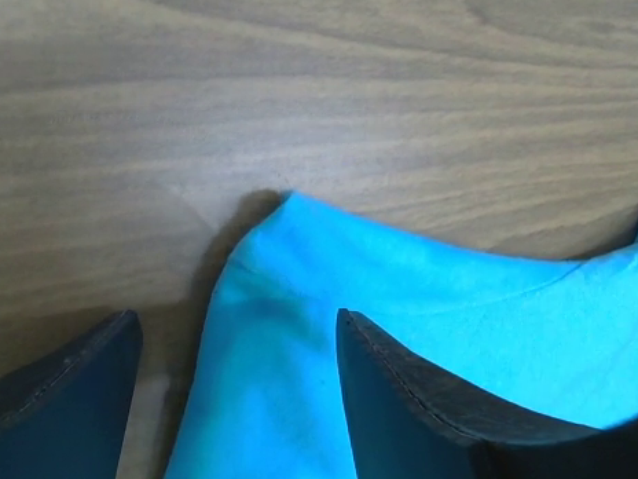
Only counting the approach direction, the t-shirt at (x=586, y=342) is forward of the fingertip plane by 4.1 centimeters.
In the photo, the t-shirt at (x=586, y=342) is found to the right of the gripper.
